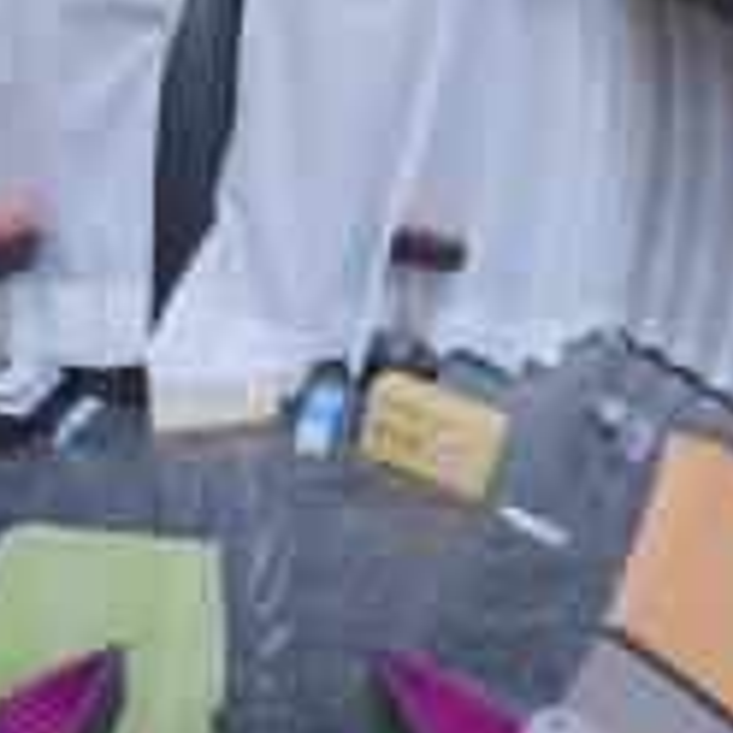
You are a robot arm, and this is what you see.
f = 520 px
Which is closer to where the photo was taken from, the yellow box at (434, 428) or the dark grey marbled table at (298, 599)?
the dark grey marbled table

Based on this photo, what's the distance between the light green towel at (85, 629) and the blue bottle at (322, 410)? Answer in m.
about 0.417 m

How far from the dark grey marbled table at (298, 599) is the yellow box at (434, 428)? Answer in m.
about 0.279 m

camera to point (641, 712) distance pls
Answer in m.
about 1.282 m

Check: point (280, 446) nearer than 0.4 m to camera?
nope

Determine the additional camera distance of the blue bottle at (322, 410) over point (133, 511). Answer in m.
about 0.198 m

